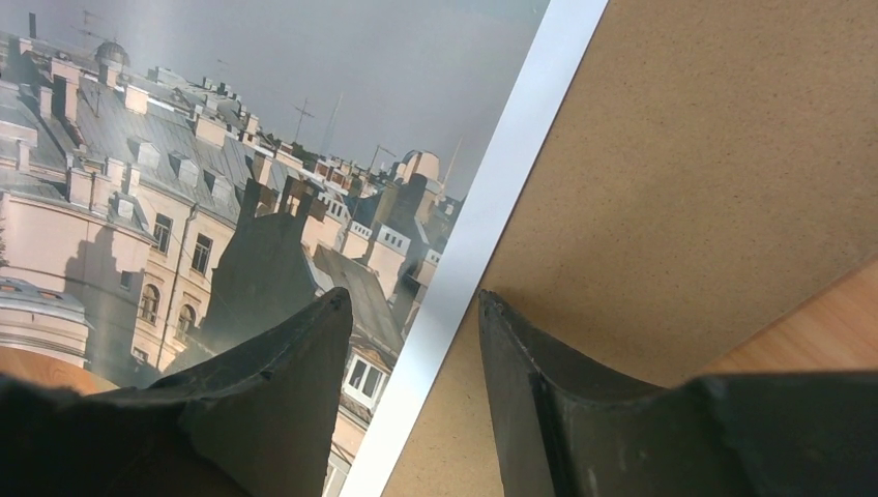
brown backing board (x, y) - column 705, row 155
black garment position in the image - not visible
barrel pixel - barrel not found
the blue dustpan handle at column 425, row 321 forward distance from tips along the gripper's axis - not in view
